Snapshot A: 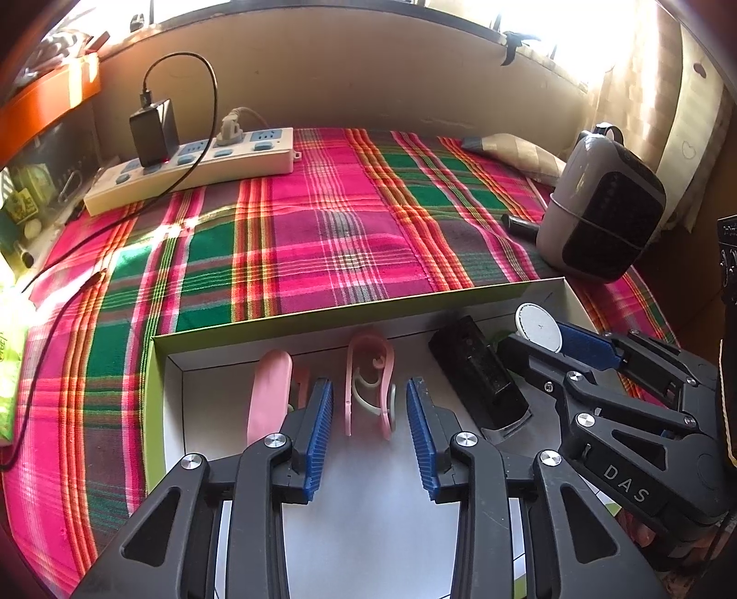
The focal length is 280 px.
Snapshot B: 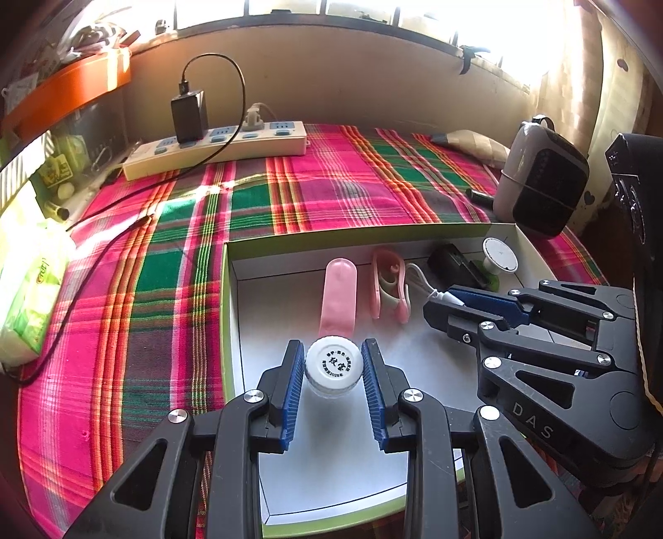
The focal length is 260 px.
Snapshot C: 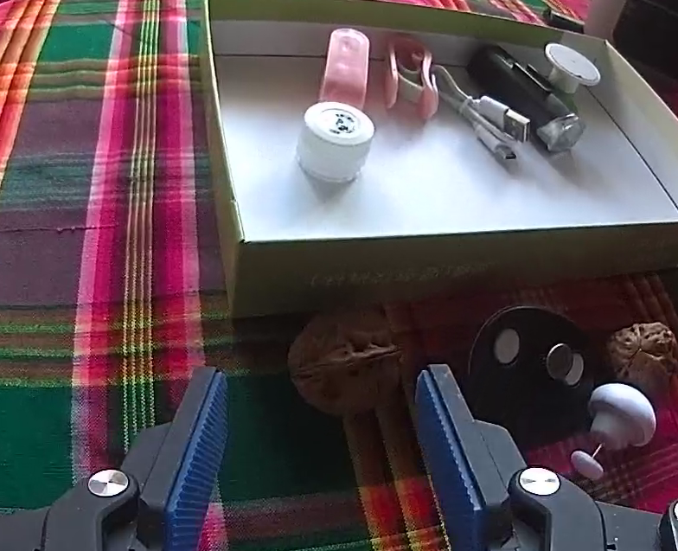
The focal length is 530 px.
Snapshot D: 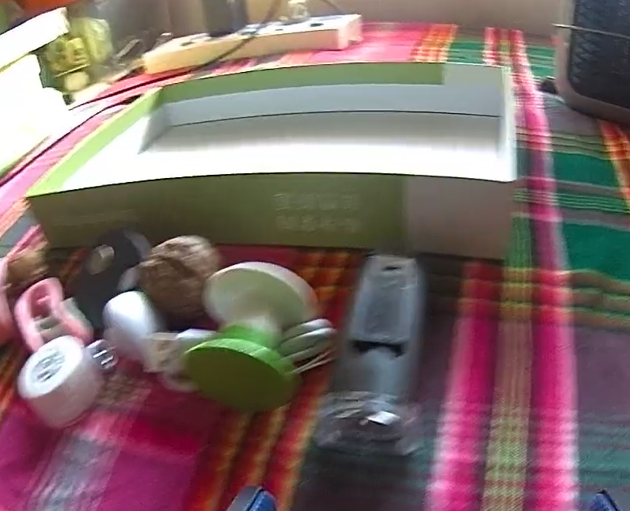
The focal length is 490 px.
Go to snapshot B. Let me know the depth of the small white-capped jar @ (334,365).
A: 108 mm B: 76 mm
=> A
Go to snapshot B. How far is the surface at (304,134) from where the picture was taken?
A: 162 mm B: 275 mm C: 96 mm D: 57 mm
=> B
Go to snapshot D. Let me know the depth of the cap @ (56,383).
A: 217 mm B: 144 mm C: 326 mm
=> B
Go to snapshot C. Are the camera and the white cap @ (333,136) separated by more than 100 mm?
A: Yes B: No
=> A
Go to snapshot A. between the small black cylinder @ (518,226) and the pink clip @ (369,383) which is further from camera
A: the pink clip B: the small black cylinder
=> B
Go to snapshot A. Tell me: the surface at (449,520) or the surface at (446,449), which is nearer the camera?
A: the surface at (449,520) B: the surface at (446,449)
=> B
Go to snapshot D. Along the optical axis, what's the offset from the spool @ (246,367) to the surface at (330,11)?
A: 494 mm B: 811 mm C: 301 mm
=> A
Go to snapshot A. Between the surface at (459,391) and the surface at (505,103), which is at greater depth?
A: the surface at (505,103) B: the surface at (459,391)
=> A
